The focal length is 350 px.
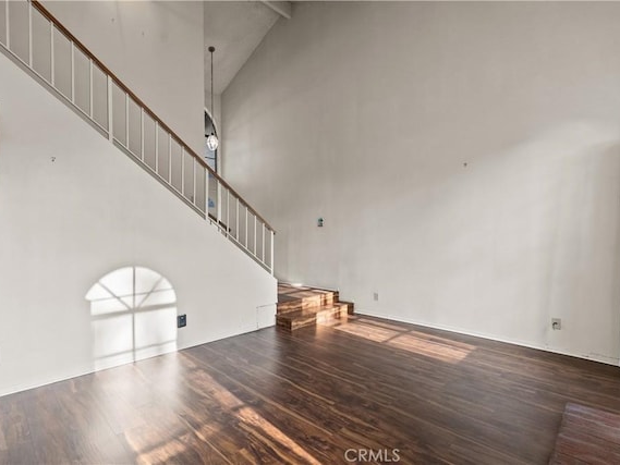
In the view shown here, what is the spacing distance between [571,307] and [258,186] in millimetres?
5827

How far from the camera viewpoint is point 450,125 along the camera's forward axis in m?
4.74

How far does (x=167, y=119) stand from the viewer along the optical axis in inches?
212

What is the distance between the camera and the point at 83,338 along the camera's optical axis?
330 cm

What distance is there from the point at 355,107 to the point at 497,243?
3067mm

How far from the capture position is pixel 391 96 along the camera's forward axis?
17.6ft

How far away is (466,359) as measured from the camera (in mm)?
3742

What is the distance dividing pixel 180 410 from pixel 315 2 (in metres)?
6.84

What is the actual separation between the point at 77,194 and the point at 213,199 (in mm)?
4855

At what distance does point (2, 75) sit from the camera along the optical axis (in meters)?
2.86

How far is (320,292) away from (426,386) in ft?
9.78

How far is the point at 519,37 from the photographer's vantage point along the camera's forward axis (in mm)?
4117

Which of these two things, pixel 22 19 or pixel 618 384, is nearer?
pixel 618 384

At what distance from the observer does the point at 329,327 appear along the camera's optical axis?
5025 mm

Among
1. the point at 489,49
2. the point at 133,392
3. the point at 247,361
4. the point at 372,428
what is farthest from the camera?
the point at 489,49

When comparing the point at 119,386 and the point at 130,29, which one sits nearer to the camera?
the point at 119,386

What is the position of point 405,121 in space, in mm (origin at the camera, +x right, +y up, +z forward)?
(1421, 1647, 5202)

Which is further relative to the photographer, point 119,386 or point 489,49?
point 489,49

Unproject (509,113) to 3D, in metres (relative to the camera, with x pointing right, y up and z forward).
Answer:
(2.40, 1.43, 4.23)

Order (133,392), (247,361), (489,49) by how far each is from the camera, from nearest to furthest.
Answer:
(133,392), (247,361), (489,49)

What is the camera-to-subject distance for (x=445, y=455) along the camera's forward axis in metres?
2.16

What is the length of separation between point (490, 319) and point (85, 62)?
6.23 m

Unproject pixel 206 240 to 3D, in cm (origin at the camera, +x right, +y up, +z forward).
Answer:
(-126, -9, 426)
